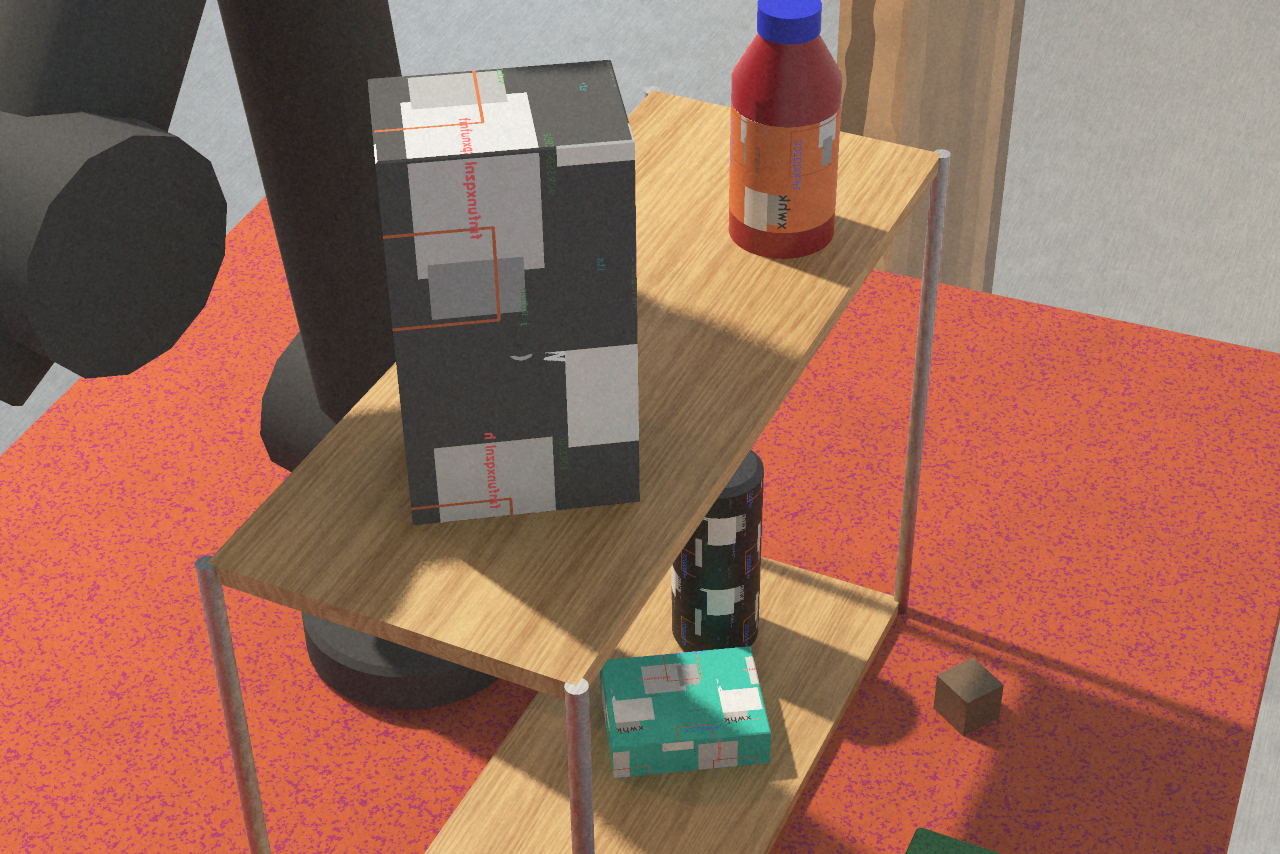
Operator: how much further is the cube at (x=968, y=696) than the box at (x=511, y=286) from the cam
[A] 40.4 cm
[B] 71.4 cm
[C] 126.2 cm
[D] 22.9 cm
Robot: A
Operator: Quick one: depth of the bottle at (x=784, y=134)?
[A] 96.8 cm
[B] 224.2 cm
[C] 147.3 cm
Robot: A
Operator: Depth check: which is nearer the camera, point (x=642, y=207) or point (x=216, y=653)?
[A] point (x=642, y=207)
[B] point (x=216, y=653)
Robot: B
Operator: Is point (x=731, y=769) less than 200 cm out from the lens?
[A] No
[B] Yes
Robot: B
Operator: Say the depth of point (x=772, y=661).
[A] 27.7 cm
[B] 124.3 cm
[C] 58.7 cm
Robot: B
Operator: Estimate the camera's range to point (x=239, y=382).
[A] 148.7 cm
[B] 222.4 cm
Robot: A
